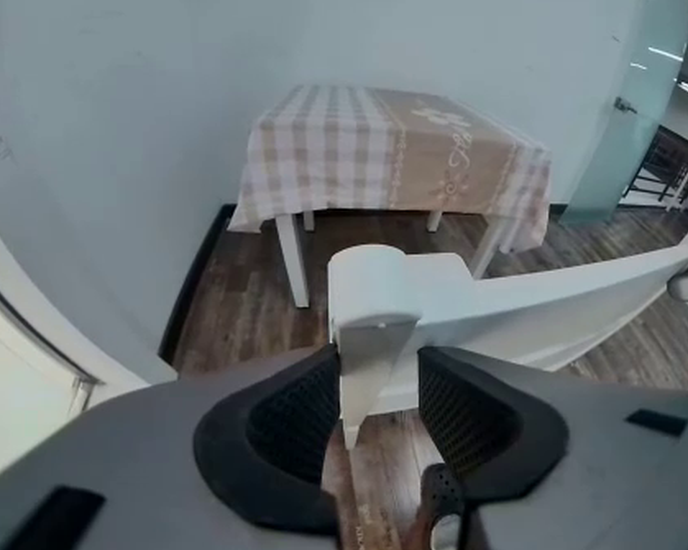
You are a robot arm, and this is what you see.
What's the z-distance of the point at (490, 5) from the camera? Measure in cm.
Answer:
58 cm
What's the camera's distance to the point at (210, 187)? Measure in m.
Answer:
1.21 m
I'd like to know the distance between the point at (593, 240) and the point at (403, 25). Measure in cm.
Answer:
207 cm
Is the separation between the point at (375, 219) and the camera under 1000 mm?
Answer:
No
